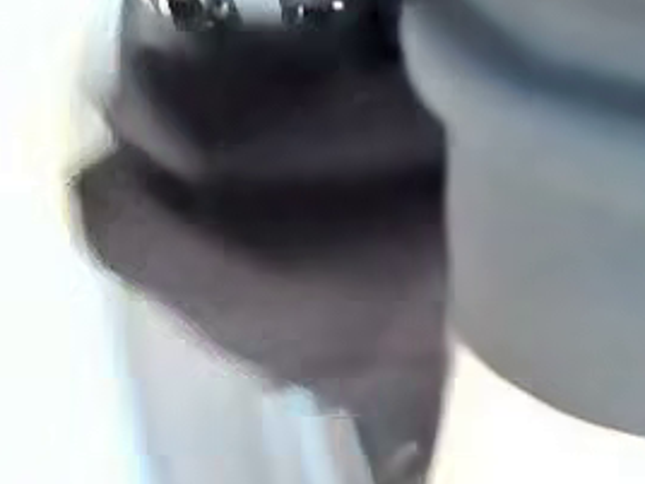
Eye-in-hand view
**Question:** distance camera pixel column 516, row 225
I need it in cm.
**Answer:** Somewhere near 7.4 centimeters.

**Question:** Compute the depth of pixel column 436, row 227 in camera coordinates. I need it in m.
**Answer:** Its depth is about 0.122 meters.

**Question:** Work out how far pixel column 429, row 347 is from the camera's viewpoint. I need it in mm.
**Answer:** It's 127 millimeters away.

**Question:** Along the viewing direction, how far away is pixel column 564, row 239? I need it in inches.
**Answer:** Roughly 2.7 inches.

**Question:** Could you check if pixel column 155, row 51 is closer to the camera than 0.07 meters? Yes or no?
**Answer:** No

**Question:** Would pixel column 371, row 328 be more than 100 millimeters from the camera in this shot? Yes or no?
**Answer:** Yes

